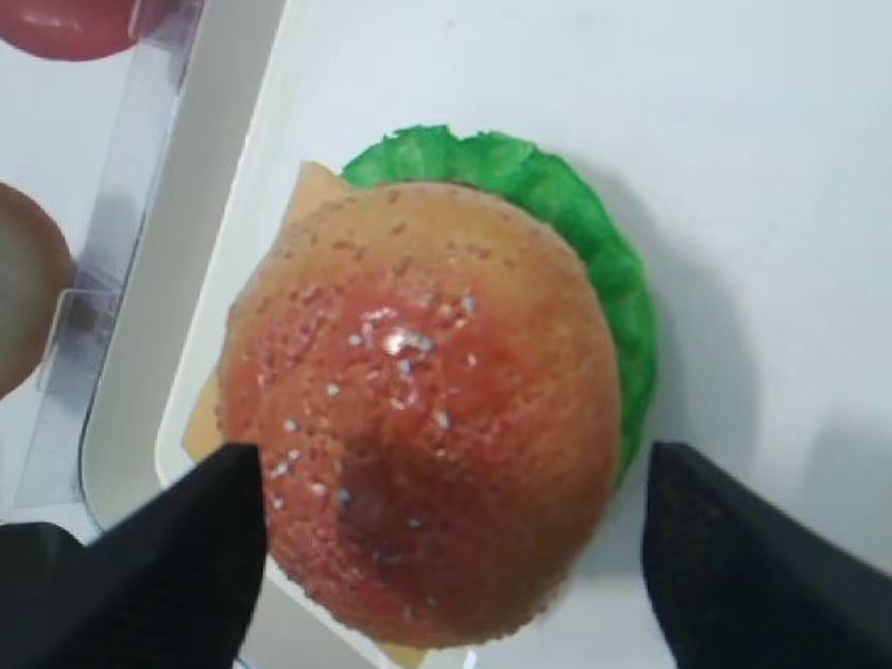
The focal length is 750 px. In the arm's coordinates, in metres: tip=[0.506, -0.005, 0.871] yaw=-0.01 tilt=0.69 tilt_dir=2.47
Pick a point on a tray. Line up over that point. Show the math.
Tray: pixel (752, 130)
Going straight down, the gripper lands at: (474, 486)
Error right in the picture ≈ 0.029 m
Error up in the picture ≈ 0.075 m
Picture right, in the arm's axes = (cos(yaw), sin(yaw)) = (cos(-0.01), sin(-0.01)) = (1.000, -0.010)
Picture up, in the arm's axes = (-sin(yaw), cos(yaw)) = (0.010, 1.000)
Move = error right × picture right + error up × picture up = 0.029 × (1.000, -0.010) + 0.075 × (0.010, 1.000) = (0.030, 0.075) m
Goal = tip + move = (0.506, -0.005) + (0.030, 0.075) = (0.536, 0.070) m
Distance to move = √(0.030² + 0.075²) = 0.081 m
Lined up to begin with (within 0.02 m)? 0.081 ≥ 0.02, so no
